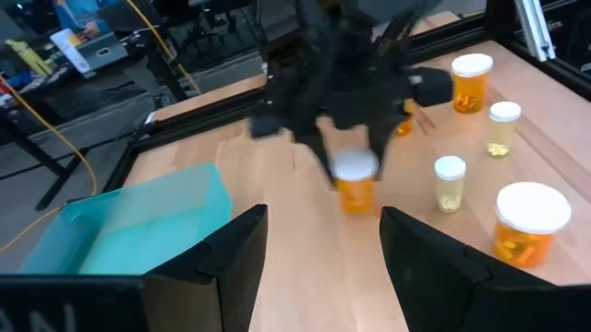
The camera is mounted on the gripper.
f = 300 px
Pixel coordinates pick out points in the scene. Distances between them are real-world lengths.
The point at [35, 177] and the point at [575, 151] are 382.7 centimeters apart.
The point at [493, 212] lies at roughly 30.1 centimeters from the camera.
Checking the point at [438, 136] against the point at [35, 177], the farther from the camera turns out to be the point at [35, 177].
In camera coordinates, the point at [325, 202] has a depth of 38.0 centimeters.
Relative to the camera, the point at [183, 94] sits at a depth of 235.1 centimeters.
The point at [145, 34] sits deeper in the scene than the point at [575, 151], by 158.9 centimeters.
